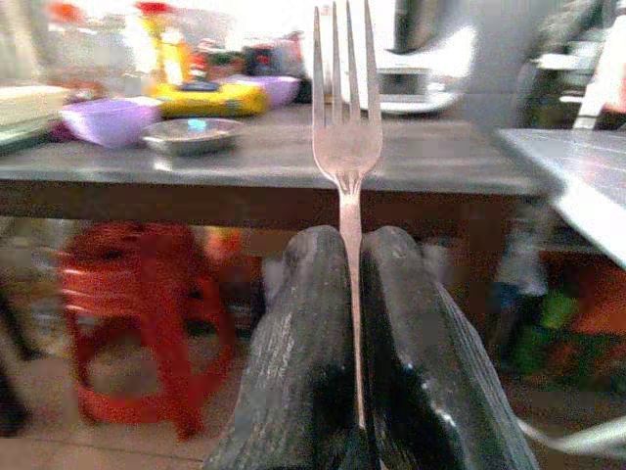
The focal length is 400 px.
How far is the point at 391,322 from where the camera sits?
64mm

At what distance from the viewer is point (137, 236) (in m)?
0.92

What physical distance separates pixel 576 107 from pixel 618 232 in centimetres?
50.8

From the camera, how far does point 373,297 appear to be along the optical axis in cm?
7.5

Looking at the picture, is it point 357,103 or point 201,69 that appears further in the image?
point 201,69

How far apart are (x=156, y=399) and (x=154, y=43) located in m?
0.88

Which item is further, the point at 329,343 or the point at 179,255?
the point at 179,255

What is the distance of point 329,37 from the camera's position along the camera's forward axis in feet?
0.43

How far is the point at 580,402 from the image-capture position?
0.98m

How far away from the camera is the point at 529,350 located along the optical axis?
951 millimetres

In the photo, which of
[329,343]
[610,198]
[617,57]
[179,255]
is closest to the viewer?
[329,343]

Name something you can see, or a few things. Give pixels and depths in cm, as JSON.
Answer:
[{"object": "fork", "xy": [345, 138], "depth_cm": 12.2}]

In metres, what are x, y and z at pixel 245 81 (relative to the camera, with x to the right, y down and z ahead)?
(-0.168, -0.369, 0.991)

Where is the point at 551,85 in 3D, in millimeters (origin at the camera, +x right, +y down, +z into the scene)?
(520, -311, 854)

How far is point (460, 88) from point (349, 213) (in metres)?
0.80

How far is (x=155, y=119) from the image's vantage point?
2.165ft

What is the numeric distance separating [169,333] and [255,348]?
2.909ft

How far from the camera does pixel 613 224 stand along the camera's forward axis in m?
0.40
